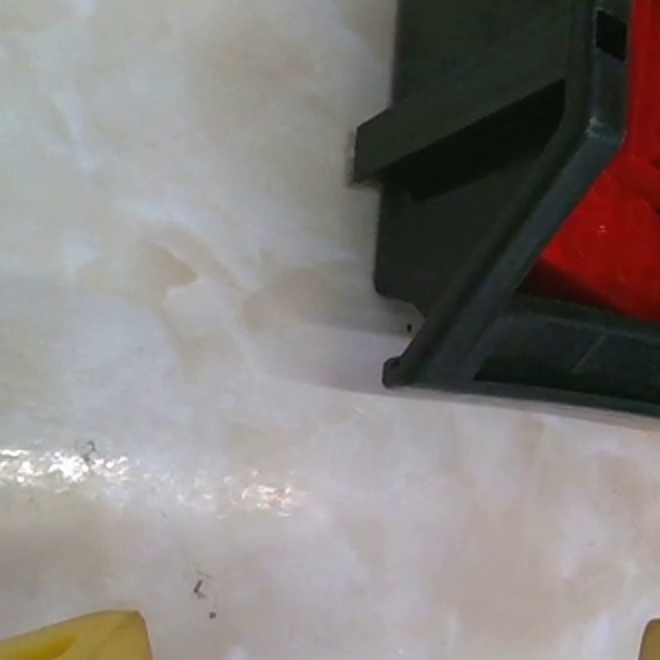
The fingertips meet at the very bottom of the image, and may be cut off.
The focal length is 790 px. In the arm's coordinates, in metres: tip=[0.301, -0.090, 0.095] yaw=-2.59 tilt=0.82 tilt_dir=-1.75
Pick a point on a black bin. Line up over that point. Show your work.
Black bin: pixel (503, 127)
Where the gripper would land: (160, 573)
Error right in the picture: about 0.042 m
Error up in the picture: about 0.085 m
Picture right, in the arm's axes = (cos(yaw), sin(yaw)) = (cos(-2.59), sin(-2.59)) = (-0.852, -0.524)
Picture up, in the arm's axes = (-sin(yaw), cos(yaw)) = (0.524, -0.852)
Move = error right * picture right + error up * picture up = 0.042 * (-0.852, -0.524) + 0.085 * (0.524, -0.852) = (0.009, -0.094) m
New position = tip + move = (0.301, -0.090) + (0.009, -0.094) = (0.310, -0.184) m
Distance to move = sqrt(0.009^2 + (-0.094)^2) = 0.094 m
Lined up before the move (within 0.02 m)? 0.094 >= 0.02, so no
